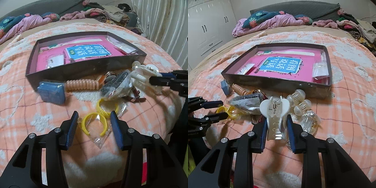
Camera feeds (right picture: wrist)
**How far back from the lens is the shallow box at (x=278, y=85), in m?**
0.180 m

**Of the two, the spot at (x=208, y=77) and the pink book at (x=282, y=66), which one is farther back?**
the spot at (x=208, y=77)

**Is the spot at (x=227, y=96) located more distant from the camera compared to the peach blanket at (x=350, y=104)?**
yes

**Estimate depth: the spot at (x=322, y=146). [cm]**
6.2 cm

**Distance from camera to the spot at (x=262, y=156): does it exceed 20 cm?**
no

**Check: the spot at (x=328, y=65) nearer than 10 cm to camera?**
no

